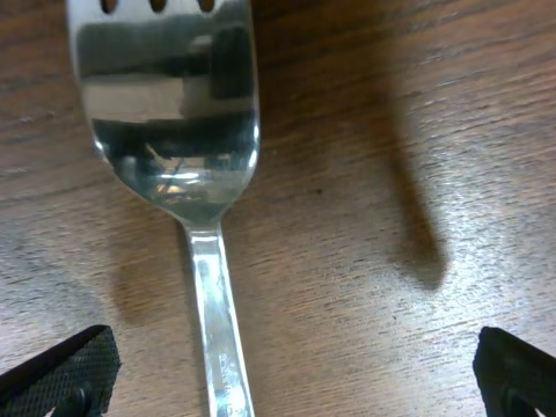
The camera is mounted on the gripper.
Measured from the camera, the farther of the spot at <443, 346> and the spot at <399, 247> is the spot at <443, 346>.
In this image, the depth of the spot at <366, 41> is roughly 6.9 cm.
Between the spot at <313, 141> and the spot at <240, 397>, the one more in the foreground is the spot at <313, 141>.
The real-world distance between the spot at <240, 397> and the spot at <290, 42> is approximately 10.4 cm.
